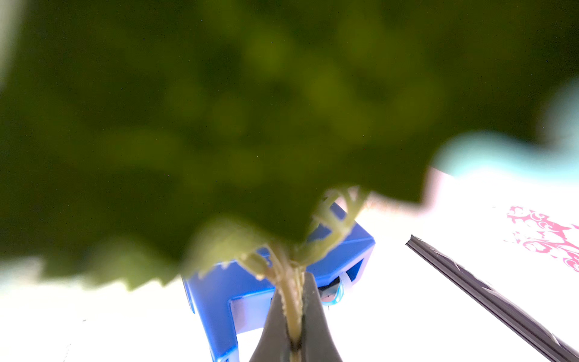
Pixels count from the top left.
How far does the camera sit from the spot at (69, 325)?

Around 12 centimeters.

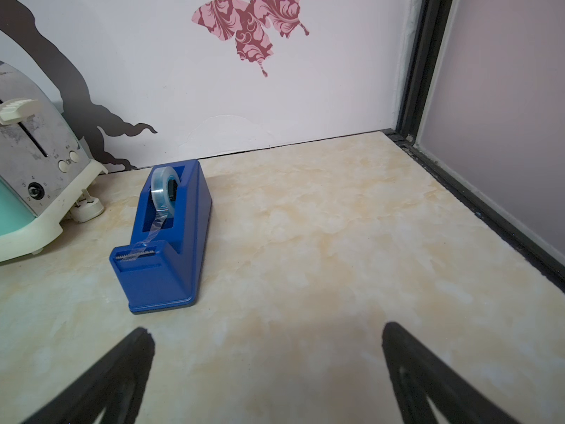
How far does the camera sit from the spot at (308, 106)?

Around 47 centimeters.

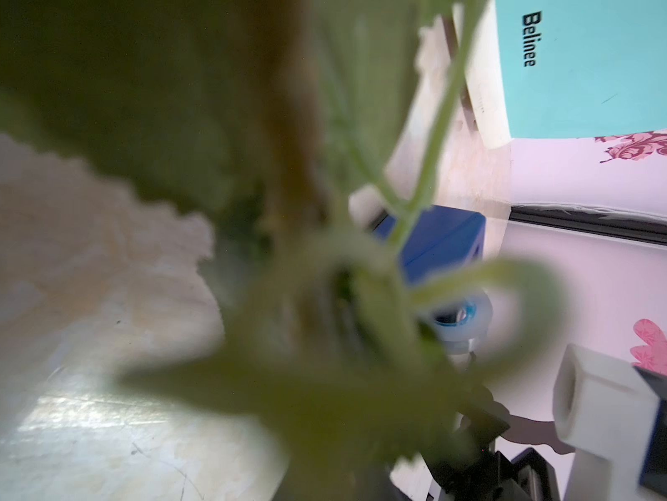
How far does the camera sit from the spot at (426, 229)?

Around 18 centimeters.

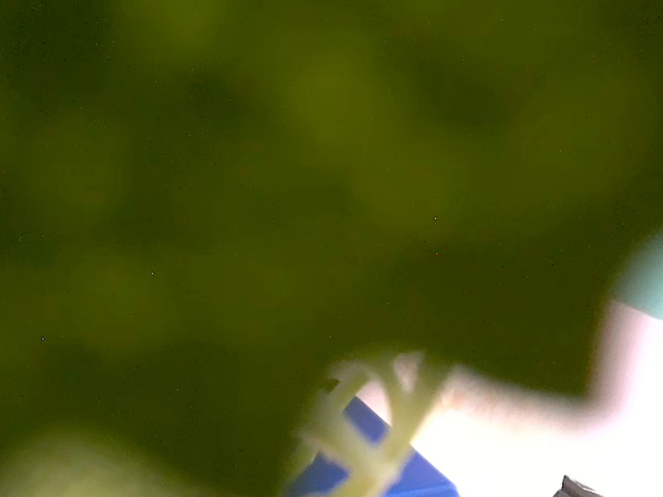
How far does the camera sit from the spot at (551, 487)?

Around 60 centimeters.

